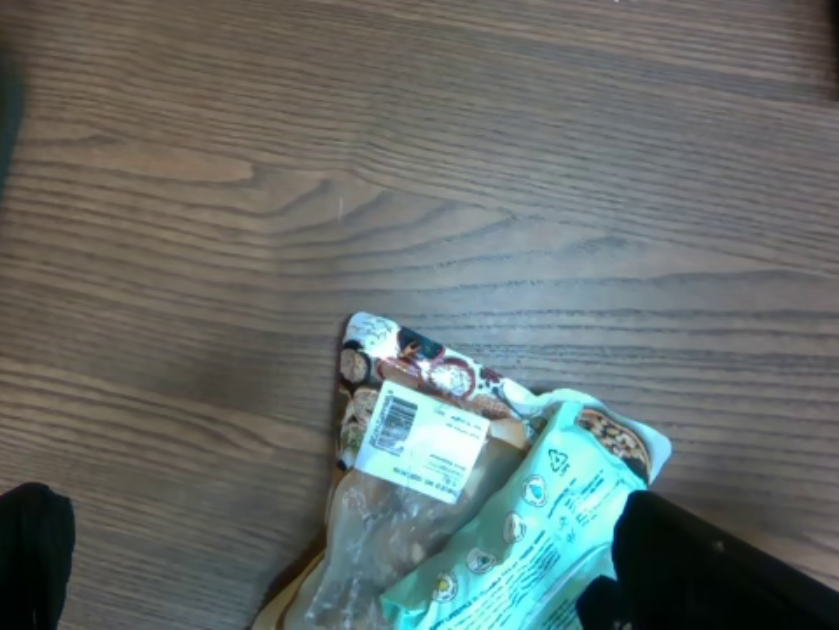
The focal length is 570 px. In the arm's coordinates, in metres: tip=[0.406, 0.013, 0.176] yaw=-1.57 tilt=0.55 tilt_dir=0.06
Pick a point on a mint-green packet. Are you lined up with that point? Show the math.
Mint-green packet: at (514, 567)
Going straight down, the gripper lands at: (348, 427)
Error right in the image ≈ 0.065 m
Error up in the image ≈ -0.051 m
Image right, in the arm's axes = (cos(yaw), sin(yaw)) = (cos(-1.57), sin(-1.57)) = (0.001, -1.000)
Image up, in the arm's axes = (-sin(yaw), cos(yaw)) = (1.000, 0.001)
Move = error right · image right + error up · image up = 0.065 · (0.001, -1.000) + (-0.051) · (1.000, 0.001) = (-0.051, -0.065) m
Goal = tip + move = (0.406, 0.013) + (-0.051, -0.065) = (0.355, -0.052) m
Distance to move = √((-0.051)² + (-0.065)²) = 0.083 m
Lined up (within 0.02 m)? 0.083 ≥ 0.02, so no
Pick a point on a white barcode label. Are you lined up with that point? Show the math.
White barcode label: at (425, 436)
Going straight down, the gripper lands at: (348, 427)
Error right in the image ≈ 0.033 m
Error up in the image ≈ -0.003 m
Image right, in the arm's axes = (cos(yaw), sin(yaw)) = (cos(-1.57), sin(-1.57)) = (0.001, -1.000)
Image up, in the arm's axes = (-sin(yaw), cos(yaw)) = (1.000, 0.001)
Move = error right · image right + error up · image up = 0.033 · (0.001, -1.000) + (-0.003) · (1.000, 0.001) = (-0.003, -0.033) m
Goal = tip + move = (0.406, 0.013) + (-0.003, -0.033) = (0.403, -0.020) m
Distance to move = √((-0.003)² + (-0.033)²) = 0.033 m
Lined up (within 0.02 m)? 0.033 ≥ 0.02, so no
